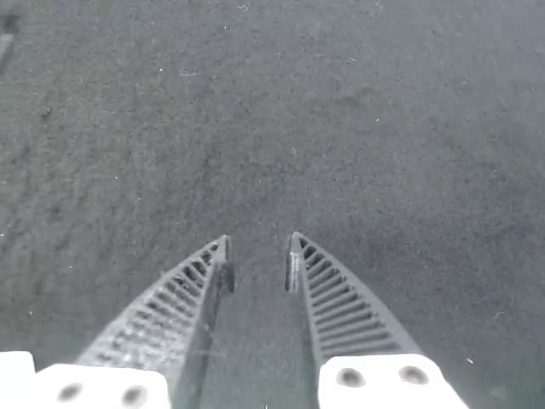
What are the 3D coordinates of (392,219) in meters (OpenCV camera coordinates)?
(0.058, 0.010, 0.181)

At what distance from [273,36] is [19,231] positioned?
0.557 feet

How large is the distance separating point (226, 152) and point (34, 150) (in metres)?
0.10

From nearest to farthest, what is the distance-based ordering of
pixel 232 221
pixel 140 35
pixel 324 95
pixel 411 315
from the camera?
pixel 411 315 < pixel 232 221 < pixel 324 95 < pixel 140 35

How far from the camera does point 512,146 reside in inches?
7.57

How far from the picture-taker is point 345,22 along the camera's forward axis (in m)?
0.23

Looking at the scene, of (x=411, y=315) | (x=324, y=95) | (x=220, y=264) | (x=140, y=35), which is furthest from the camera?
(x=140, y=35)

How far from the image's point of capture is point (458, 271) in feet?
0.56

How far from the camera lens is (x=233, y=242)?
0.18 meters

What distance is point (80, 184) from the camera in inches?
7.71

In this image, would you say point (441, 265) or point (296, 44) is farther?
point (296, 44)

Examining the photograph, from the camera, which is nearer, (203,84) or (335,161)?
(335,161)

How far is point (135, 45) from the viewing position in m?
0.23

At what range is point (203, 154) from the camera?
199 millimetres

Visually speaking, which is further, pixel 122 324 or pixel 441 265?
pixel 441 265

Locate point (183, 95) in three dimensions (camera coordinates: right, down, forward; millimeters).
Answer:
(-46, -56, 213)

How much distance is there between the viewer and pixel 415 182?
18.8cm

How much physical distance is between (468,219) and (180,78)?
0.17 meters

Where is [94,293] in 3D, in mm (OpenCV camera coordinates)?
(-78, 43, 176)

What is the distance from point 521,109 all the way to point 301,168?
118 millimetres

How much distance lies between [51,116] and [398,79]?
19.0 cm

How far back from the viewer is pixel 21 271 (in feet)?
0.59

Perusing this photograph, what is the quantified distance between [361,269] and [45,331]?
0.466 feet
